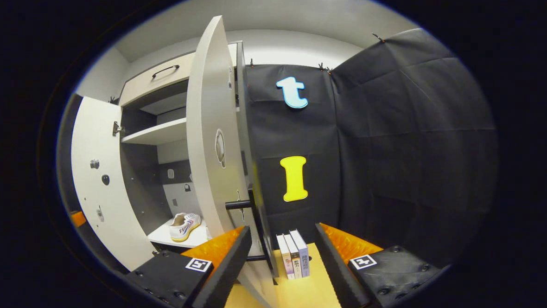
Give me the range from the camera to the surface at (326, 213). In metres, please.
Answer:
About 0.971 m.
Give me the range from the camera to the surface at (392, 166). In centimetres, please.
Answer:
About 59.6 cm.
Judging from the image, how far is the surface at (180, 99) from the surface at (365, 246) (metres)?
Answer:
About 0.733 m.
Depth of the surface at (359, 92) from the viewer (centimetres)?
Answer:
About 76.8 cm.
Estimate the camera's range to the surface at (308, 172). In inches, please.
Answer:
About 37.5 in.
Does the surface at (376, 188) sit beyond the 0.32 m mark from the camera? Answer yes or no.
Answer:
Yes.
